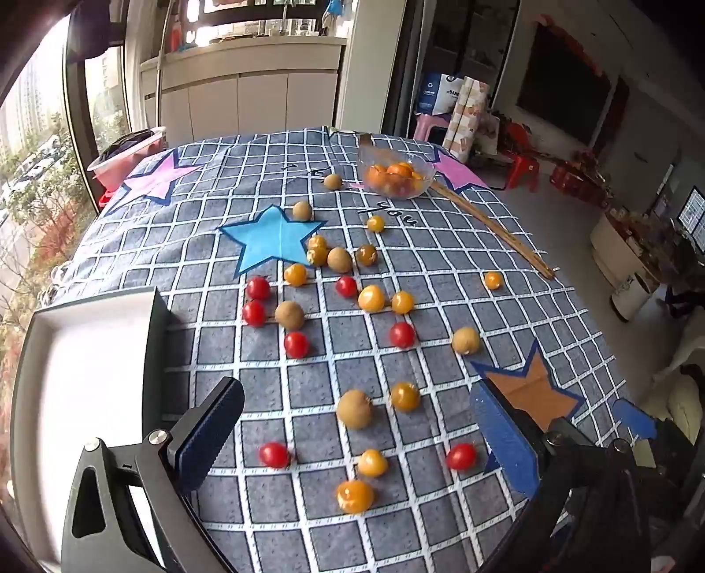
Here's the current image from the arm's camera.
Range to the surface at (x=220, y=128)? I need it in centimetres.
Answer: 119.1
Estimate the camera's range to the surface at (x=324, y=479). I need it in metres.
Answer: 0.158
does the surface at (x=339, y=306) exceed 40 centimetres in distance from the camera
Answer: no
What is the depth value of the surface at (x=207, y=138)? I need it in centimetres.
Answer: 120.3
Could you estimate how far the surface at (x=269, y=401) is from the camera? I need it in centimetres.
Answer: 18.9
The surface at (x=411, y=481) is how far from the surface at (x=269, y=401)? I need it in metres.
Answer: 0.122
